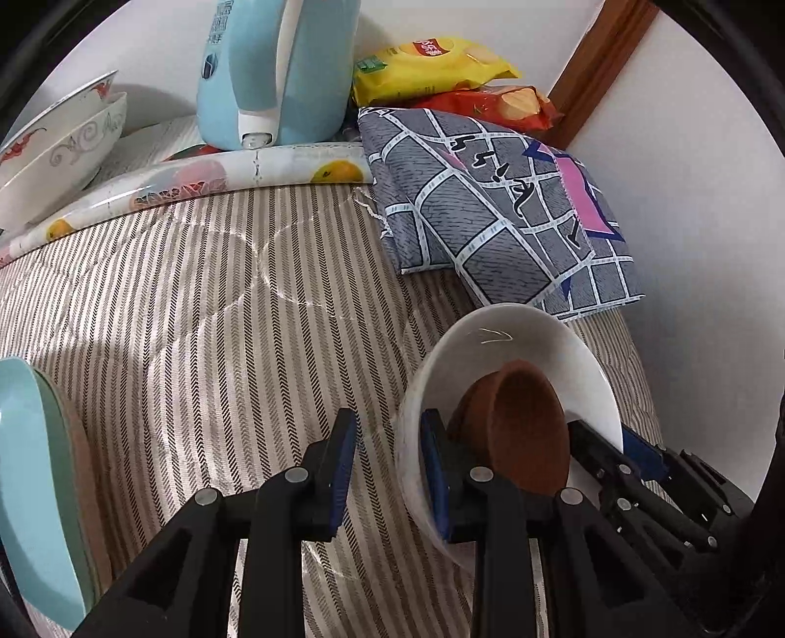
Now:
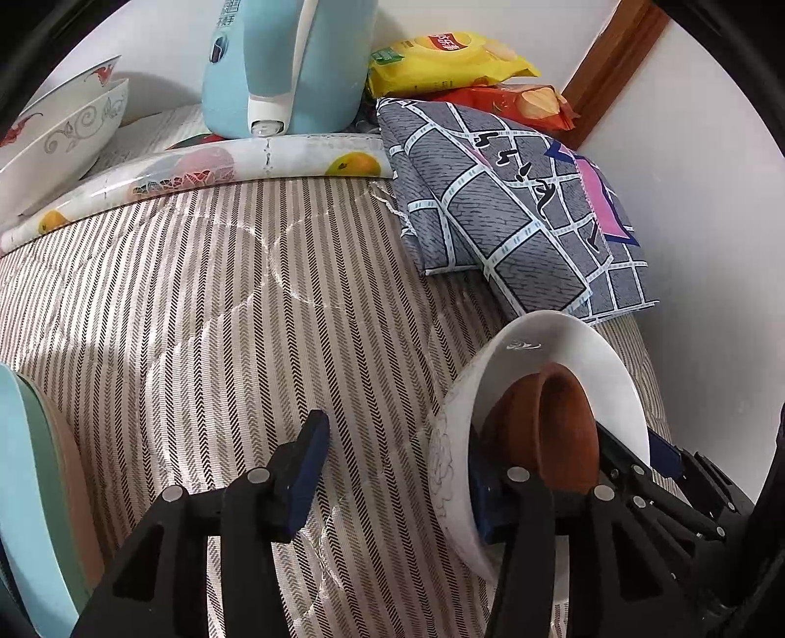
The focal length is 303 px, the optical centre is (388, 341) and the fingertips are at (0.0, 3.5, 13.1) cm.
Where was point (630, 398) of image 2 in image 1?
[602, 393]
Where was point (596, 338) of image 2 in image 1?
[564, 331]
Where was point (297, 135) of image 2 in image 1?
[284, 146]
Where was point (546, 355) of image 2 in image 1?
[508, 347]
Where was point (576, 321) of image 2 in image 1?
[539, 314]
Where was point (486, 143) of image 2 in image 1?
[462, 146]
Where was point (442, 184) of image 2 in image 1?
[415, 188]
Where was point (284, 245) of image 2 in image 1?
[272, 249]
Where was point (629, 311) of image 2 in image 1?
[613, 306]
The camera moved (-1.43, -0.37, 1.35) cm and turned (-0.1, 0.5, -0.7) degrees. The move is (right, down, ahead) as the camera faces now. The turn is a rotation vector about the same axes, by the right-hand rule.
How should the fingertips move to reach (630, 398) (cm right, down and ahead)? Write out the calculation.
Match in image 1: (602, 393)
Lens distortion: too large to triangulate
Depth ≈ 11.9 cm
Right of the camera ≈ 12.7 cm
Down from the camera ≈ 3.0 cm
From the fingertips = (right, down, depth) - fingertips = (12.7, 3.0, 11.9) - (0.0, 3.5, 13.1) = (12.7, -0.5, -1.2) cm
Is that point where the fingertips would close? no
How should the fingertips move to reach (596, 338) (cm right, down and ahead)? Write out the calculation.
Match in image 1: (564, 331)
Lens distortion: too large to triangulate
Depth ≈ 12.2 cm
Right of the camera ≈ 10.2 cm
Down from the camera ≈ -0.1 cm
From the fingertips = (right, down, depth) - fingertips = (10.2, -0.1, 12.2) - (0.0, 3.5, 13.1) = (10.2, -3.6, -0.9) cm
Is that point where the fingertips would close? no
